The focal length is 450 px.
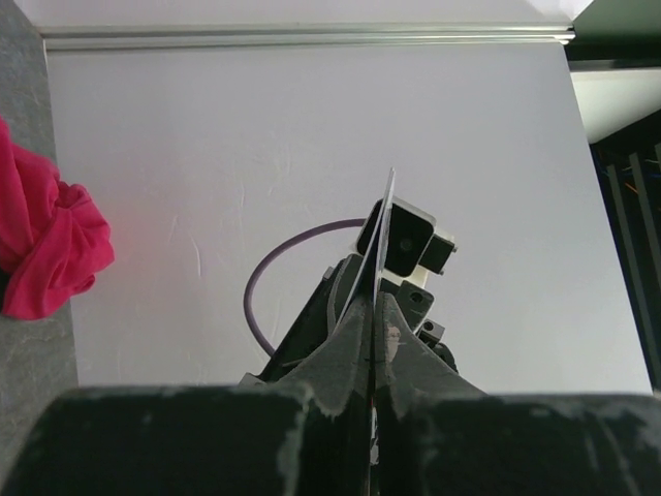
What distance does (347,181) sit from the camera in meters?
0.761

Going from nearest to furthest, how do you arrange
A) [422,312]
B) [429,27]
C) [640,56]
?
[422,312] < [429,27] < [640,56]

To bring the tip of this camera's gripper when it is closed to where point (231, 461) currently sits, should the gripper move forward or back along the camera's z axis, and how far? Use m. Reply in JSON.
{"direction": "back", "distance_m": 0.117}

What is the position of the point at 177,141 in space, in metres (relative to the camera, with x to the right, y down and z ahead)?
(-0.239, -0.168, 0.732)

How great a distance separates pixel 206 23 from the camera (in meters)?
0.737

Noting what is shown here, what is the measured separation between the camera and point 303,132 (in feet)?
2.510

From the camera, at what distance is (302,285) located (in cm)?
72.1

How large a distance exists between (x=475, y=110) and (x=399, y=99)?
0.150 meters

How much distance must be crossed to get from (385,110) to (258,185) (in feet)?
0.868

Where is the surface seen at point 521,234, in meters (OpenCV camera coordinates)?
(0.351, -0.026, 0.788)

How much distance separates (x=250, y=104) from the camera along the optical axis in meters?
0.759

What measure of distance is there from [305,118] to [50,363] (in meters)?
0.502

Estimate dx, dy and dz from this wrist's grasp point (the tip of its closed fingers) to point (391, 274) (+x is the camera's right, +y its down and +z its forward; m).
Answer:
(0.026, -0.002, 0.141)

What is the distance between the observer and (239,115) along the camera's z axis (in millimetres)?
754

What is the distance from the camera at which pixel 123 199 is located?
2.313 ft

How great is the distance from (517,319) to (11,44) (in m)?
0.826

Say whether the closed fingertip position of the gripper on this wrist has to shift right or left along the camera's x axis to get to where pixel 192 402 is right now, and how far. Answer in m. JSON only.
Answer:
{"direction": "left", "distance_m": 0.025}

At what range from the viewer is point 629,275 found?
7.001ft

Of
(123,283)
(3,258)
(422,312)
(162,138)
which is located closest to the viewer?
(422,312)

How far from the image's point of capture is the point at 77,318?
0.666 metres

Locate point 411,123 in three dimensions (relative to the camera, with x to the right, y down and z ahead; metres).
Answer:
(0.148, -0.225, 0.796)

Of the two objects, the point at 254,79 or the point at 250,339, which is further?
the point at 254,79

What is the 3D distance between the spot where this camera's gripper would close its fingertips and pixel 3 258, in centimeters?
45.7

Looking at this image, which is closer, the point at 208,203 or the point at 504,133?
the point at 208,203

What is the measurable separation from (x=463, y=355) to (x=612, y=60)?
52.08 inches

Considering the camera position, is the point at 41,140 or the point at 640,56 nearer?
the point at 41,140

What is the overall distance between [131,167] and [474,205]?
56.7 centimetres
